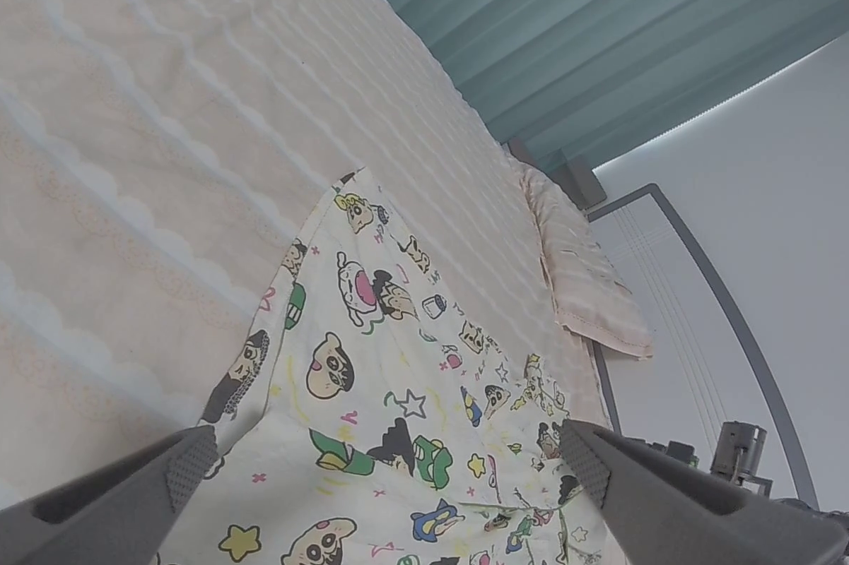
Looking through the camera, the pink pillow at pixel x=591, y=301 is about 0.847 meters away.
